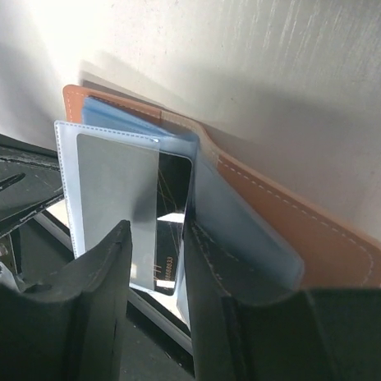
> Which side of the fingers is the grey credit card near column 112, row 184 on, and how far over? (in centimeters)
2.3 cm left
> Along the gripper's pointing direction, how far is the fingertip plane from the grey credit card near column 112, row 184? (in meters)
0.018 m
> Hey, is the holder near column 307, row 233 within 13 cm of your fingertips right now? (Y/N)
Y
